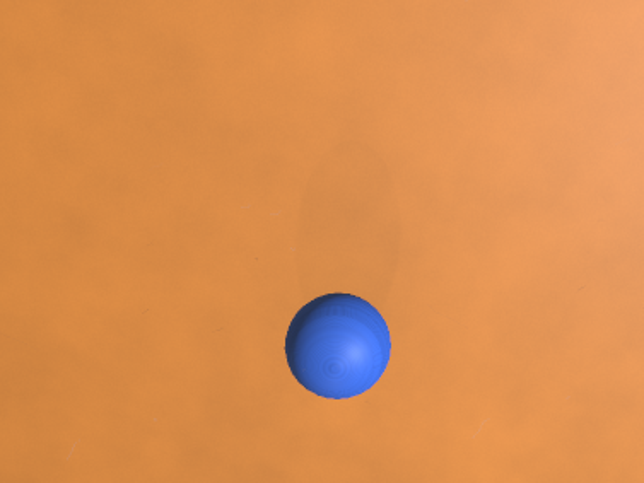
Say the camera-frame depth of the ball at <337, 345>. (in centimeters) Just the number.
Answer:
22.8
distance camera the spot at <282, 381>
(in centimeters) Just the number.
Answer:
27.6
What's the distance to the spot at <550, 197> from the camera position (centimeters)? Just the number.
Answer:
24.6
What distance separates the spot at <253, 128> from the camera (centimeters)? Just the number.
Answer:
25.0
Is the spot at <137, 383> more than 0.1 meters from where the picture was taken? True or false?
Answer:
true
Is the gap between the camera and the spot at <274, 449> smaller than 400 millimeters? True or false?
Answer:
true
